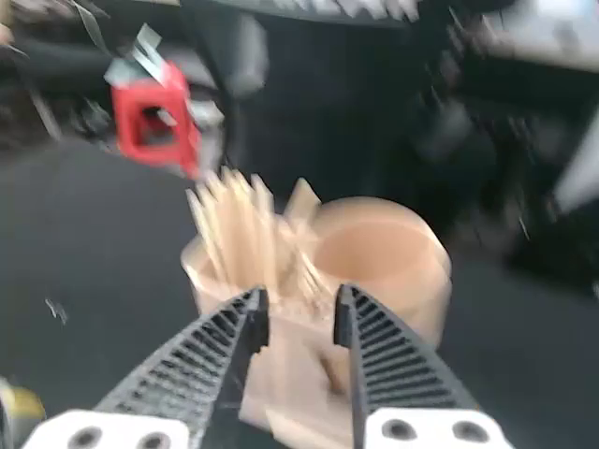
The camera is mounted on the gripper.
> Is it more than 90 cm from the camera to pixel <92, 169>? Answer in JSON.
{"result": false}
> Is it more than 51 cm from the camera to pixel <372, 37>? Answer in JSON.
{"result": true}
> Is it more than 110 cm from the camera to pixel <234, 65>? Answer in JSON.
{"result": false}
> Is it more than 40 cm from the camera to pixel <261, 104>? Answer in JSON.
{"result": true}
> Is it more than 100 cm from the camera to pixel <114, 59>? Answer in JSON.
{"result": true}
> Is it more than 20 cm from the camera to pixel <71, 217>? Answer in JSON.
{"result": true}
